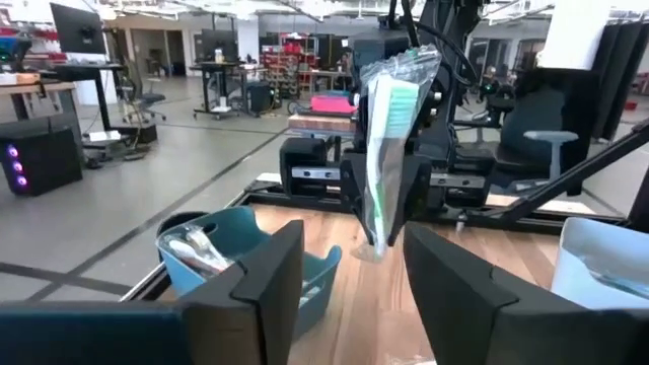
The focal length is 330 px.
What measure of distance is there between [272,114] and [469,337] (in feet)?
19.833

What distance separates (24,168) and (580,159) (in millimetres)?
4017

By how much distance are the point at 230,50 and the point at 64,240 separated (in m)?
4.055

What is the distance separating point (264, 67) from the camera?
5321mm

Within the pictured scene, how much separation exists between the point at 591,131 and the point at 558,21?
11.812 ft

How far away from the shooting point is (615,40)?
4.232 metres

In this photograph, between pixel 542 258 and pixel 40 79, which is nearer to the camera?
pixel 542 258

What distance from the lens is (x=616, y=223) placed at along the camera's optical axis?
58.6 cm

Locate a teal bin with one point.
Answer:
[233,252]

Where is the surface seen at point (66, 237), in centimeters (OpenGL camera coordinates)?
(-171.8, -34.8, -214.5)

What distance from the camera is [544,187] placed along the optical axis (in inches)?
22.96

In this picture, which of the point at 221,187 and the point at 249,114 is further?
the point at 249,114

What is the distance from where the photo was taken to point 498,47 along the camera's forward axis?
179.06 inches

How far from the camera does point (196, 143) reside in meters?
4.444

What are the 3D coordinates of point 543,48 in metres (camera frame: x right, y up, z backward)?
(3.001, 1.899, -4.500)

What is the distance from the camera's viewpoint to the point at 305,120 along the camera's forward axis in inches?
66.00

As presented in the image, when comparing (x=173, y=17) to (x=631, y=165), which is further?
(x=173, y=17)

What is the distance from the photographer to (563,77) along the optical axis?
185.6 centimetres
